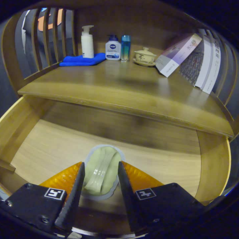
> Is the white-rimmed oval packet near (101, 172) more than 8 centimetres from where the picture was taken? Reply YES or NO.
YES
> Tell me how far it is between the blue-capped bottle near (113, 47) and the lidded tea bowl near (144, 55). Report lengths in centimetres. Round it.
Just about 13 centimetres.
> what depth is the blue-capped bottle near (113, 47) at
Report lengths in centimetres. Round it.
33 centimetres or so.
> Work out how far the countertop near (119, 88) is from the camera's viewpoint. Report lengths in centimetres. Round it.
Approximately 20 centimetres.
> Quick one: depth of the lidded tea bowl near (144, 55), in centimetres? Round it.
Close to 30 centimetres.
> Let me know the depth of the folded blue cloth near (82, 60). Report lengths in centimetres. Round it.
About 29 centimetres from the camera.
